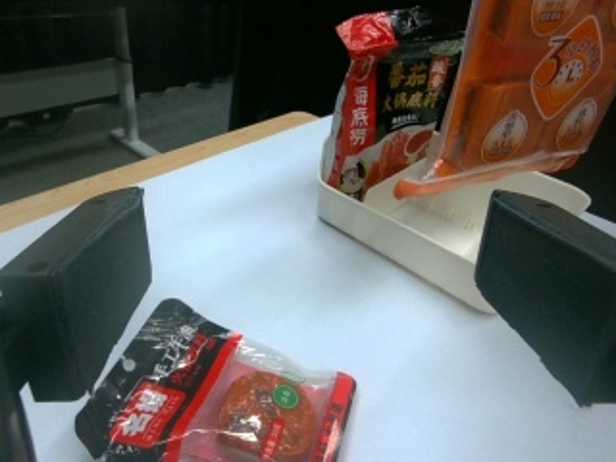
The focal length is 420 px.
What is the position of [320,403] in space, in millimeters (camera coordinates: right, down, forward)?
(8, 114, 277)

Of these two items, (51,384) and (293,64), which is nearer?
(51,384)

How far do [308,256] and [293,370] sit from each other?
140 millimetres

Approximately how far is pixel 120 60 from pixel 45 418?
1776 millimetres

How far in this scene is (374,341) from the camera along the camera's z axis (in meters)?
0.340

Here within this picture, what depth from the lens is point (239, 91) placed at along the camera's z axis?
63.16 inches

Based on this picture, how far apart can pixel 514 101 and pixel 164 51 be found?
251.7cm

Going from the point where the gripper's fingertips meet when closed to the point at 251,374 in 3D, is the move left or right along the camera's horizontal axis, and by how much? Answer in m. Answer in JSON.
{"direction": "left", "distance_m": 0.038}

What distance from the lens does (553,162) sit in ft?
1.047

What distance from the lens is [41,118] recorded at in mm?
1958

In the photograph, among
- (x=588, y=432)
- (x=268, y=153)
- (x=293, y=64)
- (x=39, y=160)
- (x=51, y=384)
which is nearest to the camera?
(x=51, y=384)

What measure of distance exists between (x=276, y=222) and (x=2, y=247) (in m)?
0.260

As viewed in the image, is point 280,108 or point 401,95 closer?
point 401,95

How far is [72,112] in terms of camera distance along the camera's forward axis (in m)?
2.135

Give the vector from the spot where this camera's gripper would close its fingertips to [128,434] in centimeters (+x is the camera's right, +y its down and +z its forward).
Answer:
(-10.3, 12.2, 12.8)

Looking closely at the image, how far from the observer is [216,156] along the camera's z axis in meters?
0.563

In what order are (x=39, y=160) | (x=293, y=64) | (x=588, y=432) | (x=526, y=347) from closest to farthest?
(x=588, y=432) < (x=526, y=347) < (x=293, y=64) < (x=39, y=160)

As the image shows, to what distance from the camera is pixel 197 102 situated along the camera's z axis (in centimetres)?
245.8

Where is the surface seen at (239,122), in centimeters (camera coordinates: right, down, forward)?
(-27.7, -43.8, 167.2)

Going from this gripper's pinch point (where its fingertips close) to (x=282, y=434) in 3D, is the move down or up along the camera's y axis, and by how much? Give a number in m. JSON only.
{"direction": "down", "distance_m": 0.124}

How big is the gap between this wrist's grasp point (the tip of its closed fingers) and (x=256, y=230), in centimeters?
33.6

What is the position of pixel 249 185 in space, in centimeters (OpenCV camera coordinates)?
(-7.3, -5.6, 51.4)

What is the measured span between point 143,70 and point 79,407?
8.090 ft

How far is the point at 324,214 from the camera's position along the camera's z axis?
45.8 cm

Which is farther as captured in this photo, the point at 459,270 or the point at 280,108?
the point at 280,108

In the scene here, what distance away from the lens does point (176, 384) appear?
26.9cm

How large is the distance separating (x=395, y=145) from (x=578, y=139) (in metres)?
0.174
